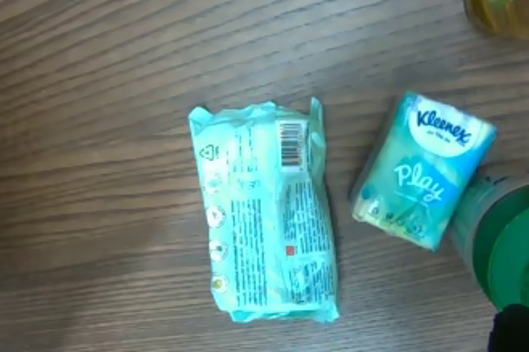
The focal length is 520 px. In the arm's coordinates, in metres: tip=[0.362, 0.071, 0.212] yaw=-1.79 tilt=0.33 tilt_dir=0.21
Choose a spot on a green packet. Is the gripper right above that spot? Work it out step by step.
Green packet: at (259, 142)
Going straight down, the gripper lands at: (294, 156)
Error right in the image ≈ -0.020 m
Error up in the image ≈ 0.007 m
Image right, in the arm's axes = (cos(yaw), sin(yaw)) = (cos(-1.79), sin(-1.79)) = (-0.217, -0.976)
Image up, in the arm's axes = (-sin(yaw), cos(yaw)) = (0.976, -0.217)
Move = error right * image right + error up * image up = -0.020 * (-0.217, -0.976) + 0.007 * (0.976, -0.217) = (0.011, 0.018) m
Goal = tip + move = (0.362, 0.071) + (0.011, 0.018) = (0.373, 0.089) m
Distance to move = sqrt(0.011^2 + 0.018^2) = 0.021 m
Lined up (within 0.02 m)? 0.021 >= 0.02, so no
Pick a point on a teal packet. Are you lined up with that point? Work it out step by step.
Teal packet: at (434, 140)
Going straight down, the gripper lands at: (294, 156)
Error right in the image ≈ 0.072 m
Error up in the image ≈ 0.012 m
Image right, in the arm's axes = (cos(yaw), sin(yaw)) = (cos(-1.79), sin(-1.79)) = (-0.217, -0.976)
Image up, in the arm's axes = (-sin(yaw), cos(yaw)) = (0.976, -0.217)
Move = error right * image right + error up * image up = 0.072 * (-0.217, -0.976) + 0.012 * (0.976, -0.217) = (-0.004, -0.073) m
Goal = tip + move = (0.362, 0.071) + (-0.004, -0.073) = (0.358, -0.002) m
Distance to move = sqrt((-0.004)^2 + (-0.073)^2) = 0.073 m
Lined up (within 0.02 m)? 0.073 >= 0.02, so no
